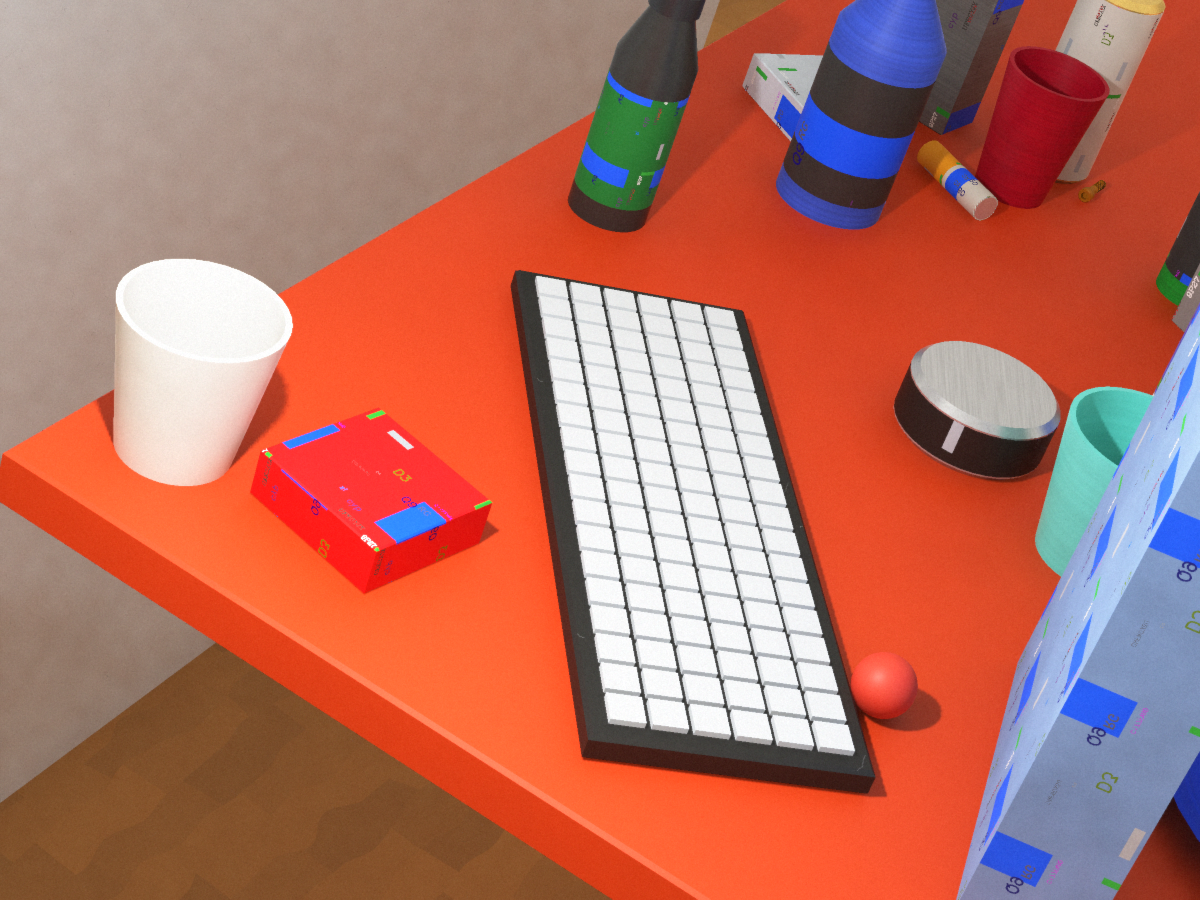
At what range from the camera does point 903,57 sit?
4.594 feet

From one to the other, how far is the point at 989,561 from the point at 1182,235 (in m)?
0.371

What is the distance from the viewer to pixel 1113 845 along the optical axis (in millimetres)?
970

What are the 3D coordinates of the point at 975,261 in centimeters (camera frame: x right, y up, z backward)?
(22.9, 11.5, -148.1)

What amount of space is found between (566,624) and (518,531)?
2.88 inches

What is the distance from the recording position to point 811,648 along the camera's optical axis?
3.610 ft

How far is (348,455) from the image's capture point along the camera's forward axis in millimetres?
1102

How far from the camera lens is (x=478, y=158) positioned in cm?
230.1

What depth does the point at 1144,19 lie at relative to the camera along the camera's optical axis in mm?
1530

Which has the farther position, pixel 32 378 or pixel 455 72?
pixel 455 72

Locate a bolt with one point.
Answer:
(1091, 191)

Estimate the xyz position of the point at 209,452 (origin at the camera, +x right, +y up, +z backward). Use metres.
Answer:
(-0.174, -0.001, -1.082)

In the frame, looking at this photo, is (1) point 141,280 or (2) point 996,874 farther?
(1) point 141,280

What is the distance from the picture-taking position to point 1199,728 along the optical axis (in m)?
0.931

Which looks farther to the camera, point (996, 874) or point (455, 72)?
point (455, 72)

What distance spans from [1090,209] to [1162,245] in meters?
0.052

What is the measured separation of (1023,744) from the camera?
1014 millimetres

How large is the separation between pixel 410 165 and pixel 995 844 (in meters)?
1.299

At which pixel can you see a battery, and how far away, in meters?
[957,180], 1.530 meters
